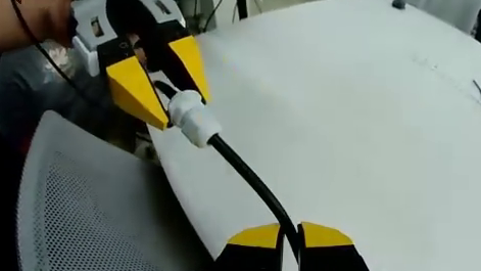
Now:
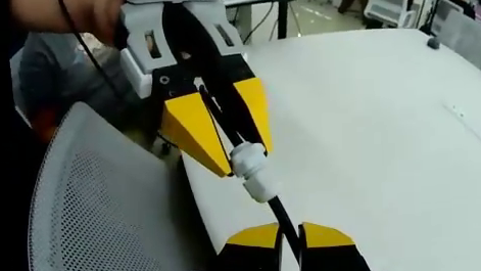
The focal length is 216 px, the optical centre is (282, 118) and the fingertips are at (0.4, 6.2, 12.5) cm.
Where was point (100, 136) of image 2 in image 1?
[74, 140]
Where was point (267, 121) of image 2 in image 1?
[202, 71]
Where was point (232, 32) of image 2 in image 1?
[170, 4]
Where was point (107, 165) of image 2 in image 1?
[86, 167]
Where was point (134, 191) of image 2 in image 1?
[115, 191]
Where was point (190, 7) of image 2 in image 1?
out of view
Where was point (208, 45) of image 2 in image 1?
[147, 17]
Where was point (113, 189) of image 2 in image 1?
[93, 190]
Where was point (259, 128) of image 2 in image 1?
[195, 78]
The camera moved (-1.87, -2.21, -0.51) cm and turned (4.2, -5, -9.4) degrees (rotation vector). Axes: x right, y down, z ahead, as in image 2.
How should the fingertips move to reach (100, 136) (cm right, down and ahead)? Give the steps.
In image 1: (74, 140)
Lens distortion: too large to triangulate
Estimated depth ≈ 19.4 cm
Right of the camera ≈ -22.3 cm
Down from the camera ≈ 2.2 cm
Offset = (right, down, depth) - fingertips = (-22.3, 2.2, 19.4) - (0.4, 6.2, 12.5) = (-22.7, -4.0, 6.9) cm
If I closed now, would that point be between the fingertips? no
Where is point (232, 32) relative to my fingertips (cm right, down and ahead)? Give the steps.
In image 1: (170, 4)
Lens distortion: too large to triangulate
Estimated depth ≈ 16.1 cm
Right of the camera ≈ -4.1 cm
Down from the camera ≈ -6.9 cm
Offset = (right, down, depth) - fingertips = (-4.1, -6.9, 16.1) - (0.4, 6.2, 12.5) = (-4.5, -13.1, 3.6) cm
If I closed now, would that point be between the fingertips? no
